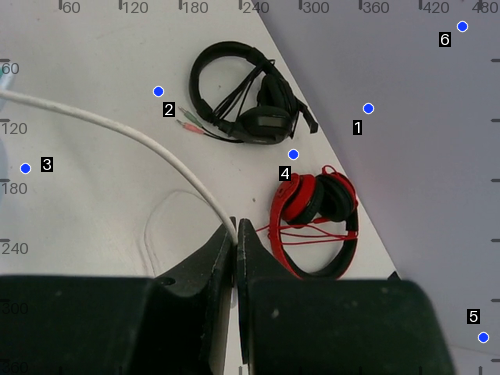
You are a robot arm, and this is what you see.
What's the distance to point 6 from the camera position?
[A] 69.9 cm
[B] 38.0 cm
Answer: [B]
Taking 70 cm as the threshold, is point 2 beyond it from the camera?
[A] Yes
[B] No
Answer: [B]
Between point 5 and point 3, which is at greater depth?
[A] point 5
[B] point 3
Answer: [A]
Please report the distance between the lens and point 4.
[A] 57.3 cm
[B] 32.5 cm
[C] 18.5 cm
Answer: [A]
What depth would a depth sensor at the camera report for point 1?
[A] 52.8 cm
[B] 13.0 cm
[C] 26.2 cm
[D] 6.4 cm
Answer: [A]
